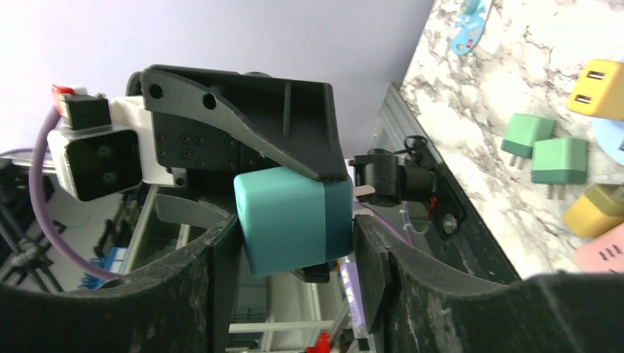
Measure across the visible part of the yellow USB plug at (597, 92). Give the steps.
True size ~ 4.1 cm
Endpoints: (594, 116), (602, 59)
Apparent size = sqrt((602 - 594)**2 + (116 - 59)**2) = 58 px
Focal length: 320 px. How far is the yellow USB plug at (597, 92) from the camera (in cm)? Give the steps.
Distance from the camera = focal length * true size / apparent size = 320 * 4.1 / 58 = 22.6 cm
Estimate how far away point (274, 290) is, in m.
2.423
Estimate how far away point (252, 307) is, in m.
2.078
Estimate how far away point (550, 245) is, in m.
0.342
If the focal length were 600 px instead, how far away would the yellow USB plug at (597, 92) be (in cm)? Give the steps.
Distance from the camera = focal length * true size / apparent size = 600 * 4.1 / 58 = 42.4 cm
